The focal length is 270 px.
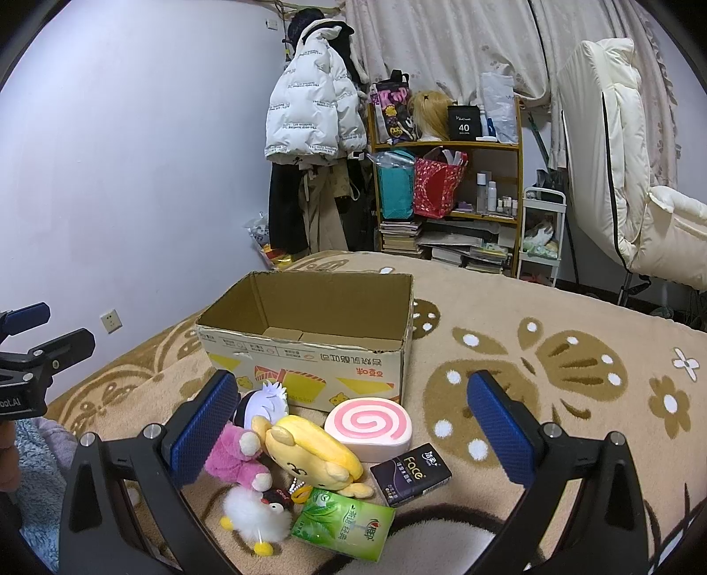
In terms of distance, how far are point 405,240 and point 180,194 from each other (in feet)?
3.632

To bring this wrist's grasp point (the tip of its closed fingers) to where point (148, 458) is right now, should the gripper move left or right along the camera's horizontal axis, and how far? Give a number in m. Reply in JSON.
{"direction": "left", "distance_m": 0.057}

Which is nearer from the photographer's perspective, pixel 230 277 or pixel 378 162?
pixel 378 162

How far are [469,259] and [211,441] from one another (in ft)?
4.270

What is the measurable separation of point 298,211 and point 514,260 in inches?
40.91

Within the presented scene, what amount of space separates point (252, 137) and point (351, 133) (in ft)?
1.935

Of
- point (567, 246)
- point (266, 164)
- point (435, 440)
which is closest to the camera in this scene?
point (435, 440)

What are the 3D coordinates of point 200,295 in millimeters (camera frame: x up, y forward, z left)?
(-12, 1238, 776)

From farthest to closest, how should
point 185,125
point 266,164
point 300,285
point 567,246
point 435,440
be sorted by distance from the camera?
1. point 266,164
2. point 567,246
3. point 185,125
4. point 300,285
5. point 435,440

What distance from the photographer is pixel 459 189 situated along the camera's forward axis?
118.7 centimetres

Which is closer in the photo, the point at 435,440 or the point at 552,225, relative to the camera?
the point at 435,440

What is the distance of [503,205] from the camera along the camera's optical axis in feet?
3.470

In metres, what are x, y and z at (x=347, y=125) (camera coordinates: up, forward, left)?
(0.717, 1.013, 0.020)

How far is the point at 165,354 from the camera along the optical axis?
426 millimetres

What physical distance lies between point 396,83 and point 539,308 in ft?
3.690

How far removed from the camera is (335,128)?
0.953m

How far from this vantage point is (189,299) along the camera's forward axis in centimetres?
119.0

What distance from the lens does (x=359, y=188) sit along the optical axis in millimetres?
1372

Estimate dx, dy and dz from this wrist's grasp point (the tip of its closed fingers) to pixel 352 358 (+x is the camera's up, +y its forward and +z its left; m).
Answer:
(-0.021, 0.109, 0.001)

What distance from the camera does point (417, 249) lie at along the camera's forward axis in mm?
1278

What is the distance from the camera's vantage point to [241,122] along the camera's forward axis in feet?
3.802

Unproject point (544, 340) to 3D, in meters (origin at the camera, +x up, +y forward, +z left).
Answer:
(-0.074, 0.347, -0.301)

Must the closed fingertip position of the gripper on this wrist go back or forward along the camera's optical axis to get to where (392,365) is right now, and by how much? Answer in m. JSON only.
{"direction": "forward", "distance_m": 0.103}

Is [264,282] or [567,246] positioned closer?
[264,282]

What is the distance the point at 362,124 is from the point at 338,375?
1155 mm

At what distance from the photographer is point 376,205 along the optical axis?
1293 mm

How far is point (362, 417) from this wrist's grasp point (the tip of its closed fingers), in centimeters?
13.2
